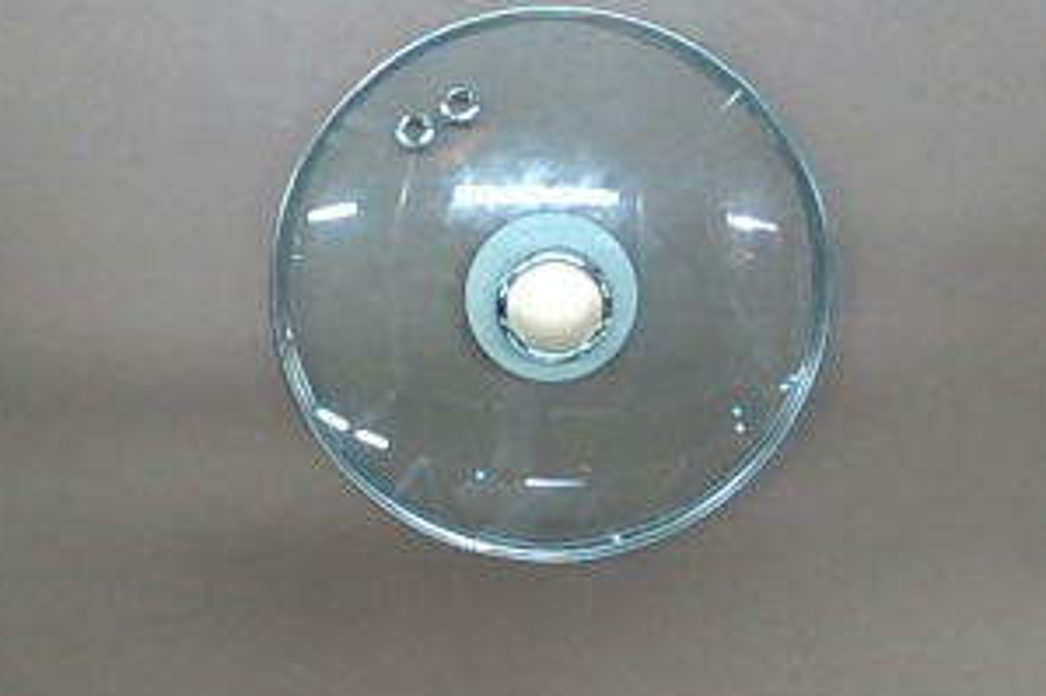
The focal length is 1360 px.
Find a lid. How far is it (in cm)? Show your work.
Location: (550, 236)
Endpoints: (274, 283), (830, 283)
Size in pixels = 830 − 274 = 556 px
Real size ≈ 23.9 cm
Distance from the camera = focal length × real size ÷ size in pixels = 1360 × 23.9 ÷ 556 = 58.5 cm
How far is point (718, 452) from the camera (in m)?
0.591
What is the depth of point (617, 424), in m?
0.591
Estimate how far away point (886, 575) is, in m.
0.595
